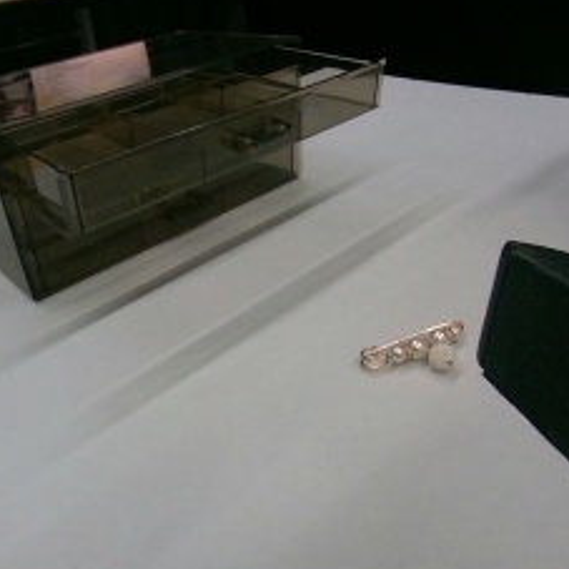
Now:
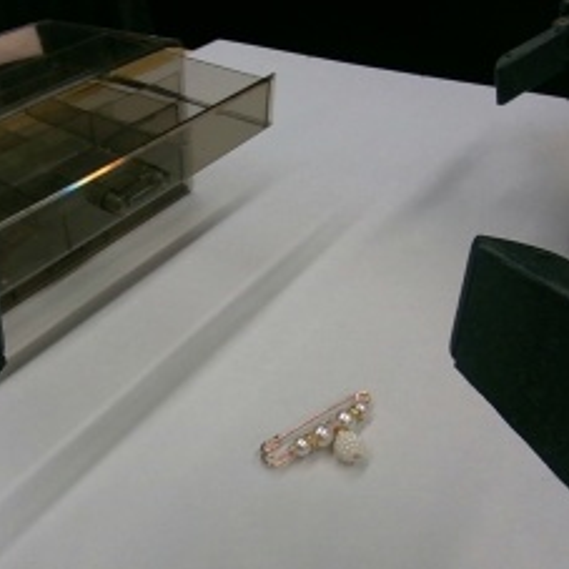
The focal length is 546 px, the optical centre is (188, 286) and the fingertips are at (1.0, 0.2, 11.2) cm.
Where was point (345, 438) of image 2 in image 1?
[439, 348]
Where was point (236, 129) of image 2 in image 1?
[346, 108]
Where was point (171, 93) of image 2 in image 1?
[287, 83]
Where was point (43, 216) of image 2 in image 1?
[189, 139]
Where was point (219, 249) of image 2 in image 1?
[324, 219]
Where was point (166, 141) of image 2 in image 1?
[288, 102]
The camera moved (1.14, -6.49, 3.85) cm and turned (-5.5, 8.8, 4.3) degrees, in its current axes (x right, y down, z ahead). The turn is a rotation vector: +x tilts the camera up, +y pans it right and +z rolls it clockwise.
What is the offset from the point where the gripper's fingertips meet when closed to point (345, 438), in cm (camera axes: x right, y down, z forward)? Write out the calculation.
In image 1: (439, 348)
Lens distortion: small
With the camera's turn undone = (439, 348) rotated by (5.5, -8.8, -4.3) degrees = (344, 279)
Parallax in y = 279 - 438 = -159 px
Pixels from centre = 279 - 286 = -7 px
Depth = (focal length × move down - pixels from centre × move ahead) / parallax = (546 × (-6.49) - (-7) × 3.85) / (-159) = (-3543.54 - (-26.95)) / (-159) = -3516.59 / (-159) = 22.1 cm
Right of the camera = (x - centre x) × depth / focal length = (345 - 188) × 22.1 / 546 = 6.4 cm
Down from the camera = (y - centre y) × depth / focal length = (438 - 286) × 22.1 / 546 = 6.2 cm
Offset = (right, down, depth) - fingertips = (6.4, 6.2, 22.1) - (1.0, 0.2, 11.2) = (5.4, 6.0, 10.9) cm
Would the fingertips close on that exact spot? no
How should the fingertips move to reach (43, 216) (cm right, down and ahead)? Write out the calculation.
In image 1: (189, 139)
Lens distortion: small
With the camera's turn undone = (189, 139) rotated by (5.5, -8.8, -4.3) degrees = (90, 82)
Parallax in y = 82 - 216 = -134 px
Pixels from centre = 82 - 286 = -204 px
Depth = (focal length × move down - pixels from centre × move ahead) / parallax = (546 × (-6.49) - (-204) × 3.85) / (-134) = (-3543.54 - (-785.4)) / (-134) = -2758.14 / (-134) = 20.6 cm
Right of the camera = (x - centre x) × depth / focal length = (43 - 188) × 20.6 / 546 = -5.5 cm
Down from the camera = (y - centre y) × depth / focal length = (216 - 286) × 20.6 / 546 = -2.6 cm
Offset = (right, down, depth) - fingertips = (-5.5, -2.6, 20.6) - (1.0, 0.2, 11.2) = (-6.5, -2.8, 9.4) cm
Would the fingertips close on that exact spot? no
